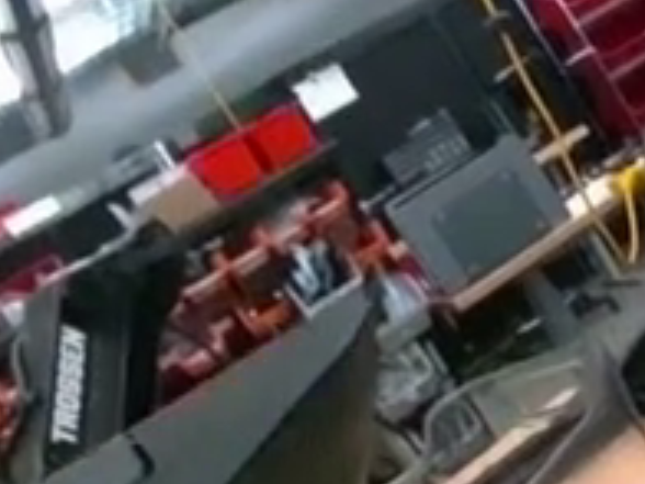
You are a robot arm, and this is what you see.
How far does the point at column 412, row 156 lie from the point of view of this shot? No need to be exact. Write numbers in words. Fourteen feet.
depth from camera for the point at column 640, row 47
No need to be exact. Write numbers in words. Twelve feet.
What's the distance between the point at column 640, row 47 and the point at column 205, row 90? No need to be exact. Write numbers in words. Six feet.
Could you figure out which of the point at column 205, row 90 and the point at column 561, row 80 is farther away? The point at column 205, row 90.
